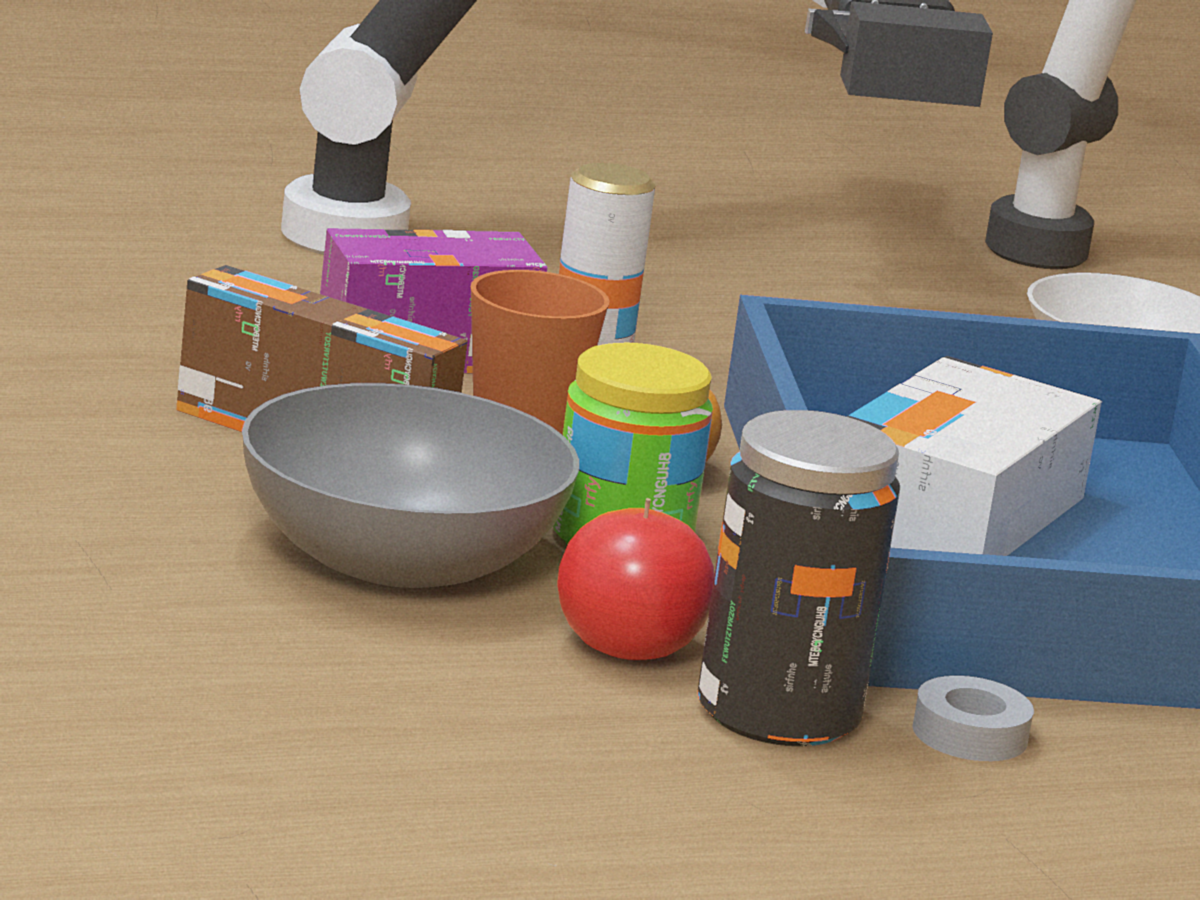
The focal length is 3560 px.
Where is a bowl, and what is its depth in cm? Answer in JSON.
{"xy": [408, 470], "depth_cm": 202.1}
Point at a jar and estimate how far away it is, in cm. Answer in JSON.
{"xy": [636, 433], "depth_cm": 195.8}
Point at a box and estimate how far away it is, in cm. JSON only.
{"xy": [982, 456], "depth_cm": 202.9}
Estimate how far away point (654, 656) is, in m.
1.86
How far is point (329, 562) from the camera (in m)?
1.90
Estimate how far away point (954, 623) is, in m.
1.87
